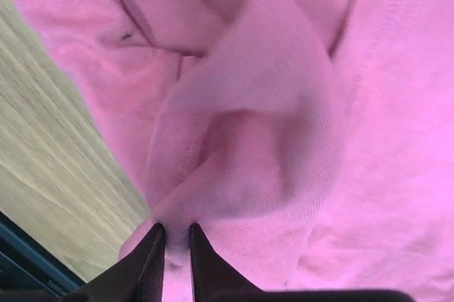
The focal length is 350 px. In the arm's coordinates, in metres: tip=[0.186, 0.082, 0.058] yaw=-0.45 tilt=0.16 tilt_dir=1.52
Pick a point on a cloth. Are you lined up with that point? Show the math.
Cloth: pixel (283, 108)
Where the gripper would land: (177, 215)
Error right in the image: about 0.043 m
Error up in the image: about 0.041 m
Image right, in the arm's axes = (cos(yaw), sin(yaw)) = (cos(-0.45), sin(-0.45)) = (0.900, -0.435)
Image up, in the arm's axes = (-sin(yaw), cos(yaw)) = (0.435, 0.900)
Move = error right * image right + error up * image up = 0.043 * (0.900, -0.435) + 0.041 * (0.435, 0.900) = (0.057, 0.018) m
Target = tip + move = (0.186, 0.082) + (0.057, 0.018) = (0.243, 0.100) m
Distance to move = sqrt(0.057^2 + 0.018^2) = 0.060 m
Lined up (within 0.02 m)? 0.060 >= 0.02, so no
